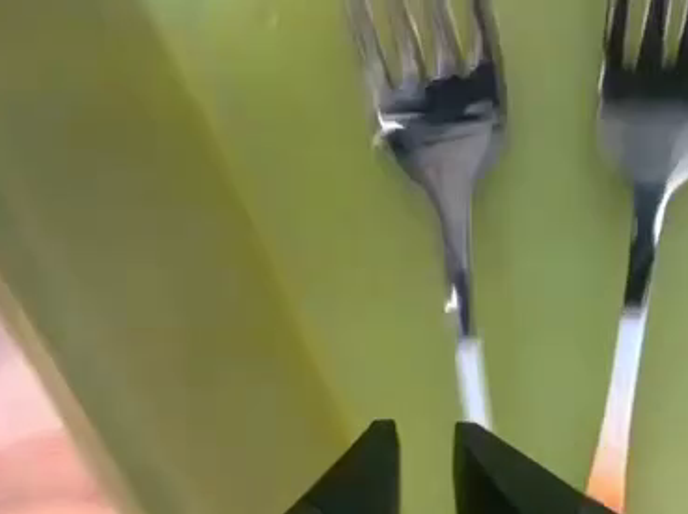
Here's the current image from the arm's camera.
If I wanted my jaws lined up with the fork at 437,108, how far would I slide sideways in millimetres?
Maybe 2 millimetres to the right.
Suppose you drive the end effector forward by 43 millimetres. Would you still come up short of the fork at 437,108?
No.
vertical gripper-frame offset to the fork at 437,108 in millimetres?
Go 58 millimetres up.
